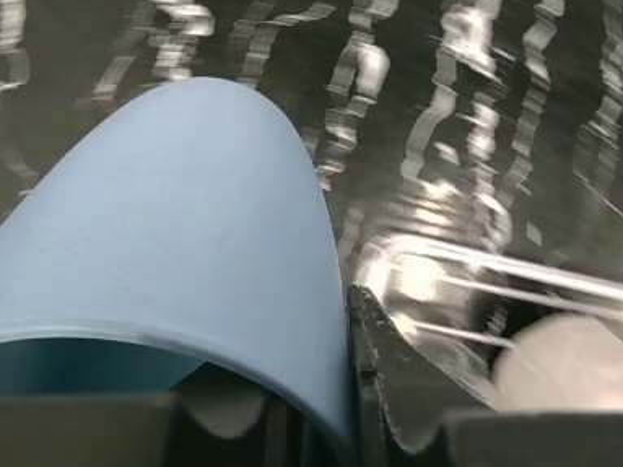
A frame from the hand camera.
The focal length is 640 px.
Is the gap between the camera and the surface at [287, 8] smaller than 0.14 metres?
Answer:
no
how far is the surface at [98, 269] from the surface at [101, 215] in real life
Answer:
About 1.4 centimetres, straight-line.
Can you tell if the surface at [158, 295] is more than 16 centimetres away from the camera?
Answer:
no
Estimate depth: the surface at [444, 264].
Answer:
About 36.3 centimetres.
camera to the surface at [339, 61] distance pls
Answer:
34.5 centimetres or so.
